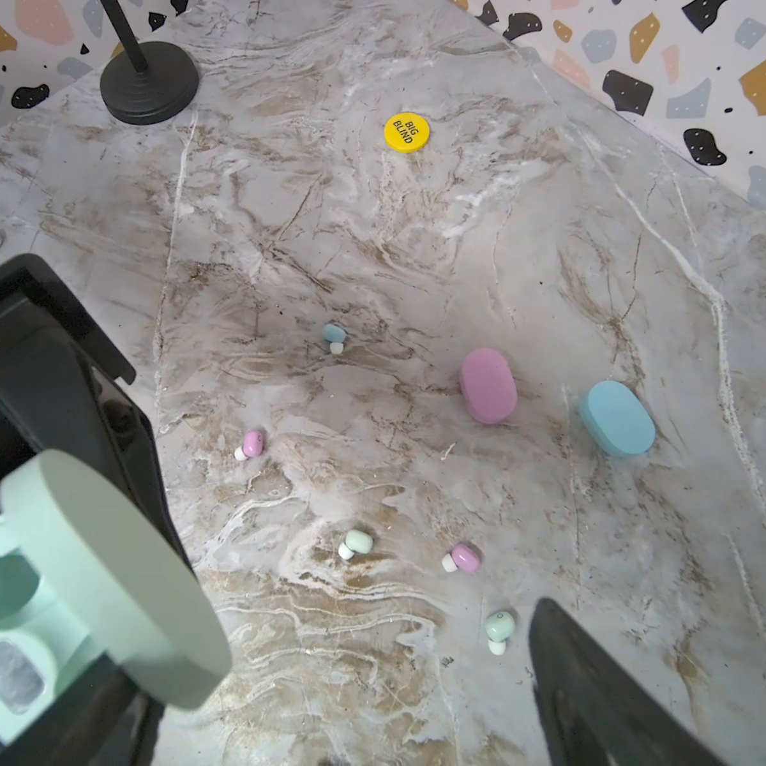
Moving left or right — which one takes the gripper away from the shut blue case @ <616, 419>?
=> left
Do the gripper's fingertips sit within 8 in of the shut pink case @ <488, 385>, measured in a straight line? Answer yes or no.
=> No
